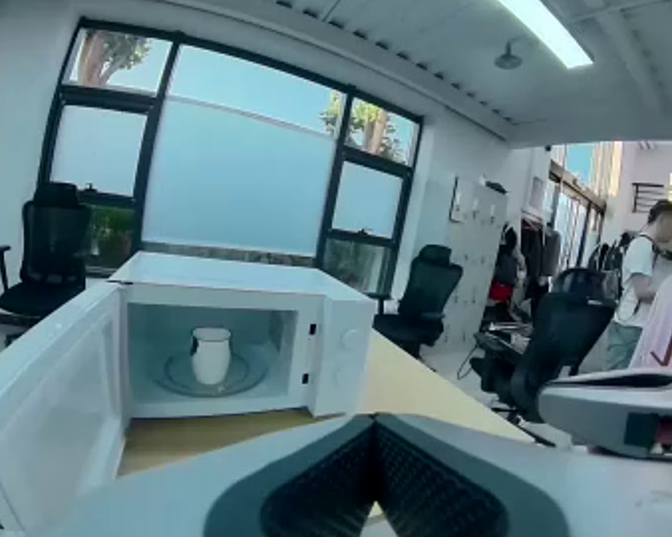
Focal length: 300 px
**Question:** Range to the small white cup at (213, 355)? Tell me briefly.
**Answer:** About 0.50m.

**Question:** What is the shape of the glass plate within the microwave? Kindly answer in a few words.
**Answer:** Round and flat

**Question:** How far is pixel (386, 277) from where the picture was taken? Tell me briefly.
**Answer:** 2.96m or so.

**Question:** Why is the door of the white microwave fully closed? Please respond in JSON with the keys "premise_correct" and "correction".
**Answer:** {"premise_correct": false, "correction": "The door of the white microwave is open, not closed."}

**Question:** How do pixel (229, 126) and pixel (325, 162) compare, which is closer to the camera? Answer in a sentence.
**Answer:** That's pixel (229, 126).

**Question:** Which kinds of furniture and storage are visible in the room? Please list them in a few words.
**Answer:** Office chairs, a table, lockers

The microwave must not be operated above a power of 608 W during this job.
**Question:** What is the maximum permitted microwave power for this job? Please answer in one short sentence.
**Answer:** The maximum permitted microwave power is 608 W.

